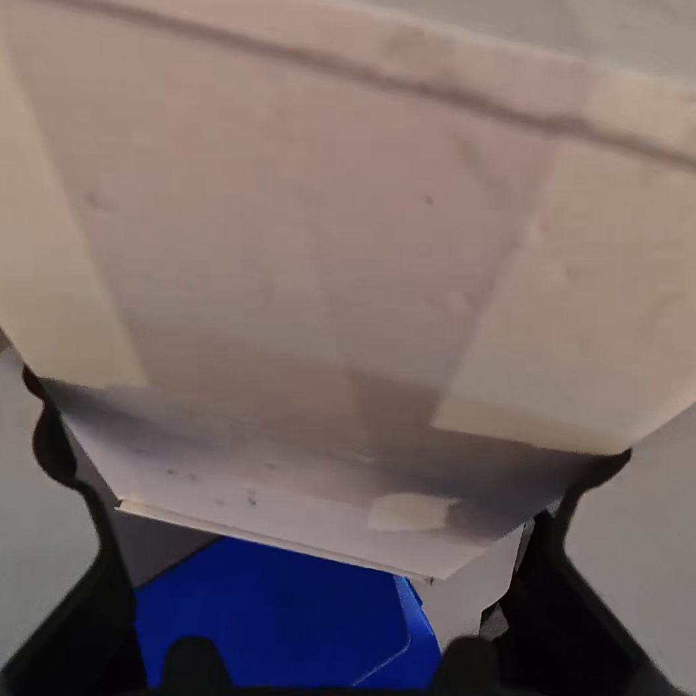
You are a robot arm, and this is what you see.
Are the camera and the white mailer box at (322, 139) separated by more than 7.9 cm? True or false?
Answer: false
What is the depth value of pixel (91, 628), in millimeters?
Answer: ~65 mm
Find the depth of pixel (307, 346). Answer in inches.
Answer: ~2.9 in
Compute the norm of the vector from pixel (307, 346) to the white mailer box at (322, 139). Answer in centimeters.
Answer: ~3.1 cm
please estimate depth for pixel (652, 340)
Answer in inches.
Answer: ~2.4 in
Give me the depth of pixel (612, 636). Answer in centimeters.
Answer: ~6.0 cm
